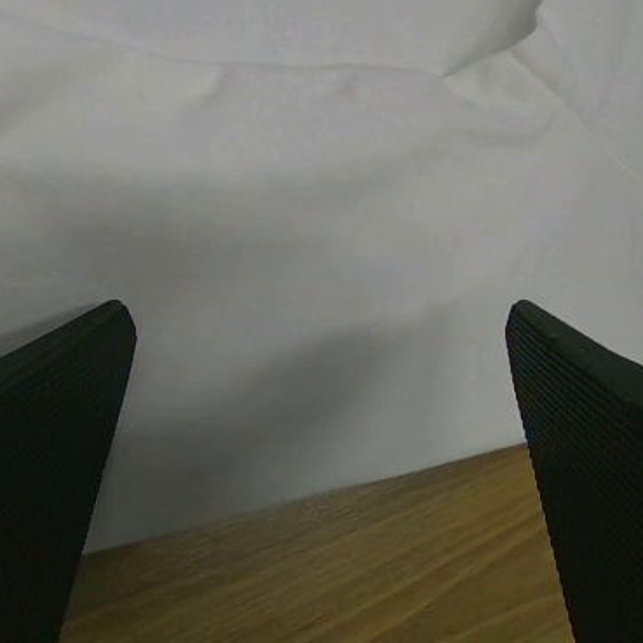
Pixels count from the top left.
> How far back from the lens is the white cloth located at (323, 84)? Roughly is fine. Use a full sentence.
The camera sees the white cloth at a depth of 18 centimetres.
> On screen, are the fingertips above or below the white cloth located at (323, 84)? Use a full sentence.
In the shot, the fingertips are below the white cloth located at (323, 84).
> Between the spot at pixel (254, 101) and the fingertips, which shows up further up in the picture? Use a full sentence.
The spot at pixel (254, 101) is further up in the picture.
